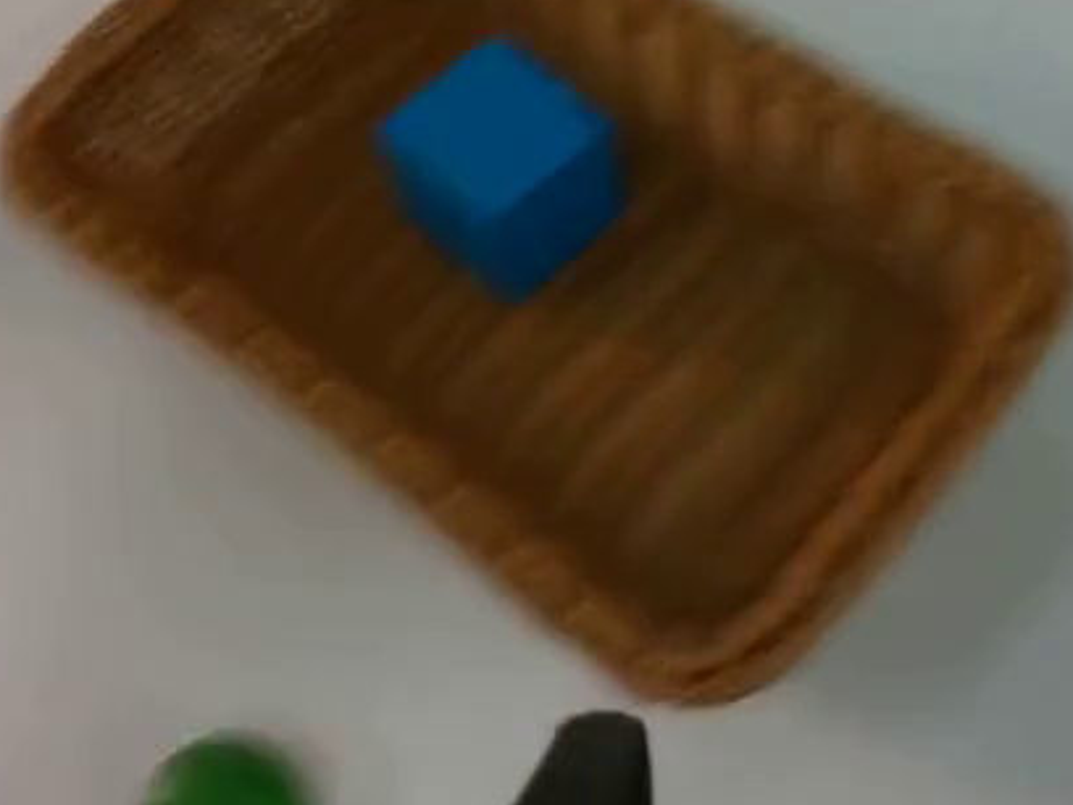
[request] will need to grip the blue cube, how wide is it
A rough figure will do.
[reply] 0.07 m
[request] The basket weave seen at 685,448 from the blue cube seen at 503,161, distance? A rough figure will do.
[reply] 0.10 m
